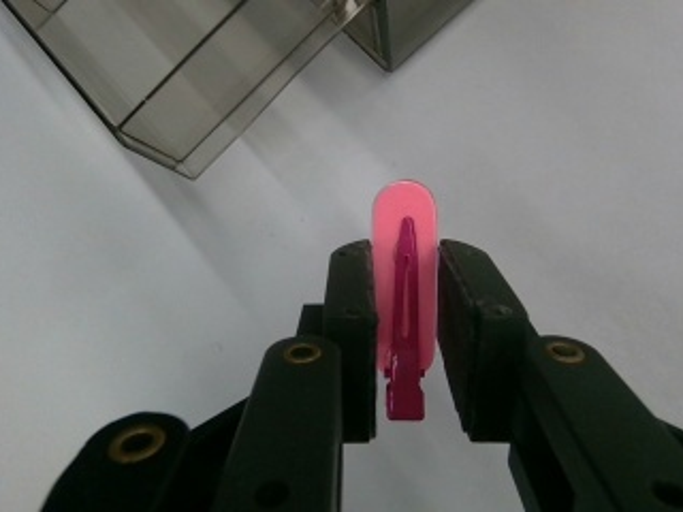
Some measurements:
[request] What distance is the point at (225, 176) from the camera at?
[reply] ~170 mm
[request] Less than 70 mm between the lens and the point at (18, 489)? Write 1 for yes and 0 for no.
[reply] 0
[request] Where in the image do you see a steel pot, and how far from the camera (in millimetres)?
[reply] I can't find the steel pot in this picture.
